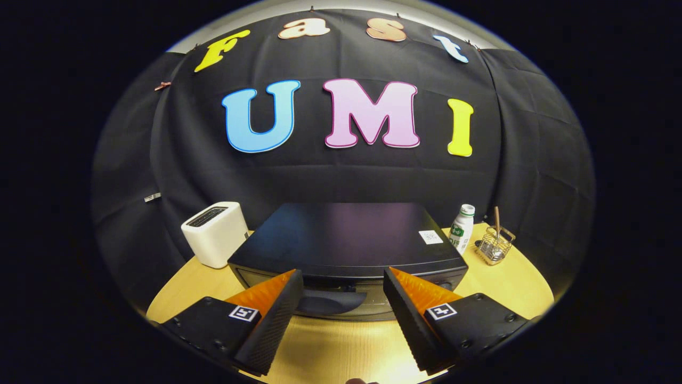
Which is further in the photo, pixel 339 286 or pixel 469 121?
pixel 469 121

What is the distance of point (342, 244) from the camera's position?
0.24 metres

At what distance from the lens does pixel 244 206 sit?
664 millimetres

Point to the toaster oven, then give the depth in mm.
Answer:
(349, 234), 259 mm

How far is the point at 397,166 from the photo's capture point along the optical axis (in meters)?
0.64

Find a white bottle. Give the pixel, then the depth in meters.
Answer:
[461, 228], 0.350 meters

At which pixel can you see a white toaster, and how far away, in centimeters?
[214,233], 35.9 centimeters

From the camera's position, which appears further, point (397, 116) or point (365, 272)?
point (397, 116)

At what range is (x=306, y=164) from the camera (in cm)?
62.4

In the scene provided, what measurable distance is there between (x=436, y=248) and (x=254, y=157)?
669 mm

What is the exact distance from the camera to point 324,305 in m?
0.15

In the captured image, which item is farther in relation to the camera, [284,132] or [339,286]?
[284,132]

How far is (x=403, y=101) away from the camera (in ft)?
1.81

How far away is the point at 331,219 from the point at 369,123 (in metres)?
0.46

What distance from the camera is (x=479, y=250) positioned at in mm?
406

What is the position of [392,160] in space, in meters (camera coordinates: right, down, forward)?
(0.182, -0.167, 0.636)

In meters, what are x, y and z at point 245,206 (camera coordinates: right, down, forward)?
(-0.429, 0.035, 0.664)

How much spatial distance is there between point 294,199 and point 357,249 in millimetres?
501

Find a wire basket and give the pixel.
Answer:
(494, 248)

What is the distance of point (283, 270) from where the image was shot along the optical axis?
0.18 metres

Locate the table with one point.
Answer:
[511,283]

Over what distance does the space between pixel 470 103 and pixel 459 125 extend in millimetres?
178
